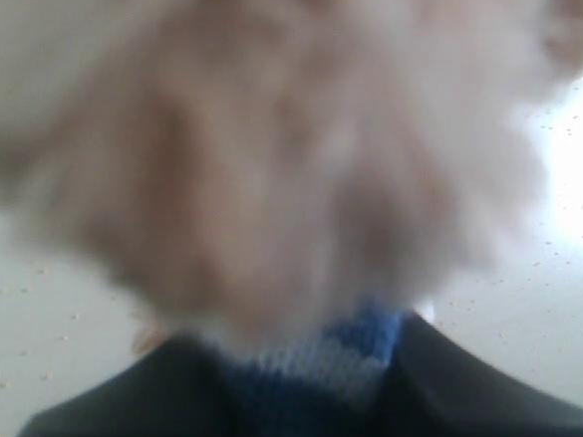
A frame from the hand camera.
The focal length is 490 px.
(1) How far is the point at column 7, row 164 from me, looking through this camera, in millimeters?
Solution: 191mm.
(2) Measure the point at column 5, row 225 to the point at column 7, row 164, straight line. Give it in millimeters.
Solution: 23mm.
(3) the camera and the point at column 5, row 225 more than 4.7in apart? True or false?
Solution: True.
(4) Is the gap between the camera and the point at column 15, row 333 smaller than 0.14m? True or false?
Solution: False.
